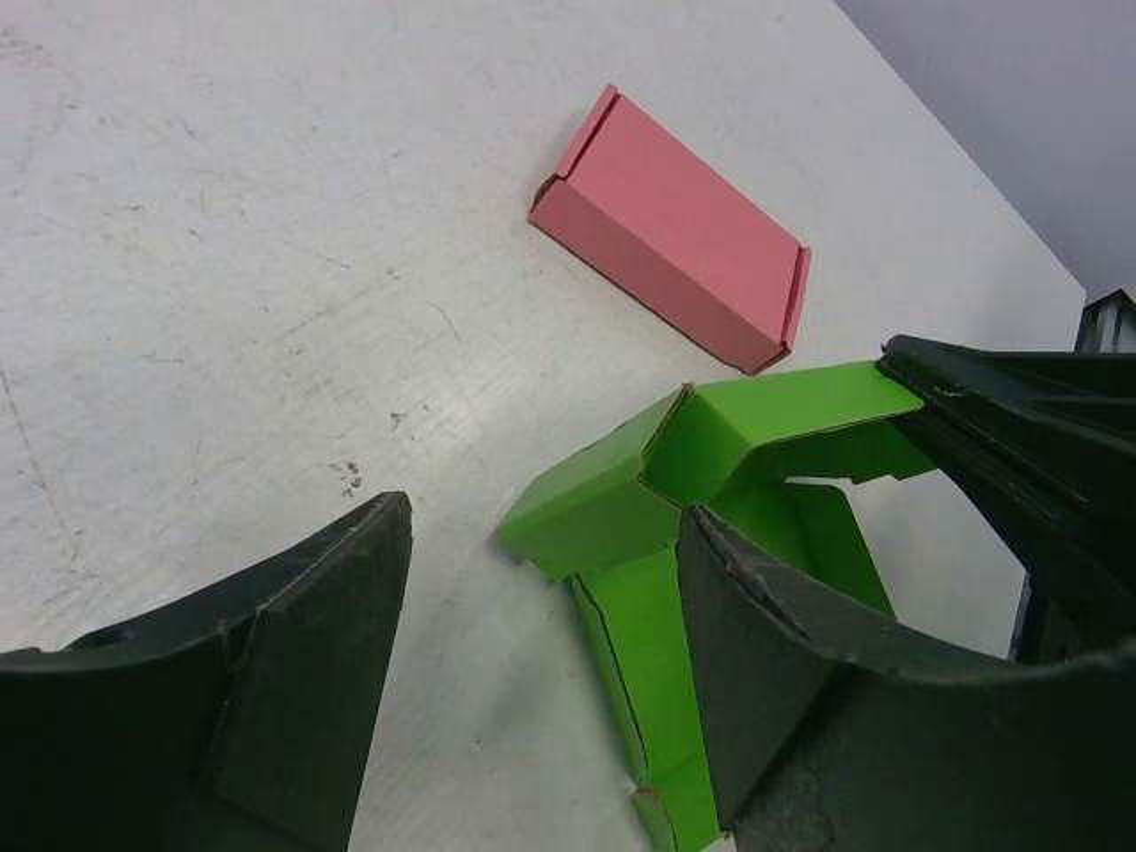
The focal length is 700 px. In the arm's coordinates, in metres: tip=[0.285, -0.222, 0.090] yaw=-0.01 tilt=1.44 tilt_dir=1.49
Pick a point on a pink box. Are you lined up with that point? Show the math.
Pink box: at (673, 228)
Where the gripper would land if lowered straight down: (426, 605)
Error right in the picture: about 0.080 m
Error up in the picture: about 0.171 m
Picture right, in the arm's axes = (cos(yaw), sin(yaw)) = (cos(-0.01), sin(-0.01)) = (1.000, -0.010)
Picture up, in the arm's axes = (-sin(yaw), cos(yaw)) = (0.010, 1.000)
Move = error right * picture right + error up * picture up = 0.080 * (1.000, -0.010) + 0.171 * (0.010, 1.000) = (0.082, 0.170) m
Goal = tip + move = (0.285, -0.222) + (0.082, 0.170) = (0.367, -0.052) m
Length of the move = sqrt(0.082^2 + 0.170^2) = 0.189 m
Lined up (within 0.02 m)? 0.189 >= 0.02, so no
